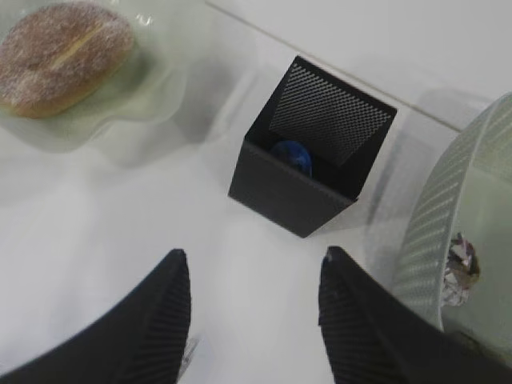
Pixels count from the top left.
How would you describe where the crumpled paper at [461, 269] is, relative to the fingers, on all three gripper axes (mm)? right 159 millimeters, then down 114 millimeters, then forward 139 millimeters
